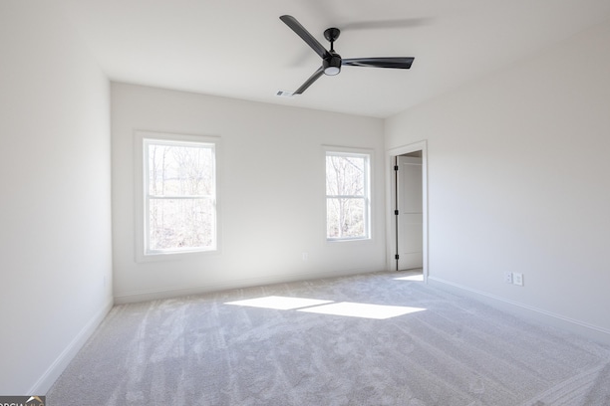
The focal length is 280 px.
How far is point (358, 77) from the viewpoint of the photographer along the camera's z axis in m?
3.37

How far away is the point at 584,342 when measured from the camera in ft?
7.93

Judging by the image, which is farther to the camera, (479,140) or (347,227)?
(347,227)

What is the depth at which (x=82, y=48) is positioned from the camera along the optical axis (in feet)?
8.19

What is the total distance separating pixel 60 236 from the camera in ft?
6.62

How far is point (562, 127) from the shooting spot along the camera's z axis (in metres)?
2.69

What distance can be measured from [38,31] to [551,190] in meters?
4.34

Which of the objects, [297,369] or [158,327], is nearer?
[297,369]

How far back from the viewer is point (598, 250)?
2464 millimetres

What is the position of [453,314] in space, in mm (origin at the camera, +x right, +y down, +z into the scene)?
(1587, 1206, 3033)

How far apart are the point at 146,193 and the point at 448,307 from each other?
393 centimetres

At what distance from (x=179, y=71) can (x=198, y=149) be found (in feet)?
3.44

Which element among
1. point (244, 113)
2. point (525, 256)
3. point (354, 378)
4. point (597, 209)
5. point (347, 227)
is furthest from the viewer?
point (347, 227)

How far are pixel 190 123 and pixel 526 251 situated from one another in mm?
4237

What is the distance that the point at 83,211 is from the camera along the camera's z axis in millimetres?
2452

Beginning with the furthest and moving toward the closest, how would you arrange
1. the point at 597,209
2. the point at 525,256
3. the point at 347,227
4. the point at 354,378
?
the point at 347,227 → the point at 525,256 → the point at 597,209 → the point at 354,378

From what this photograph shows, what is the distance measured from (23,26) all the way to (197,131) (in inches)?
85.5

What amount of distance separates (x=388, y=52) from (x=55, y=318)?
3.58 meters

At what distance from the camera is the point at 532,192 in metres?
2.92

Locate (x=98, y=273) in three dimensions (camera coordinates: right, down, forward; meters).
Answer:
(-2.11, 0.72, 2.83)

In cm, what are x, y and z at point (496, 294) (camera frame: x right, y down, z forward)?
(221, 105, 326)

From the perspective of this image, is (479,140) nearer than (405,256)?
Yes

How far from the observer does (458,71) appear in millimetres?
3249
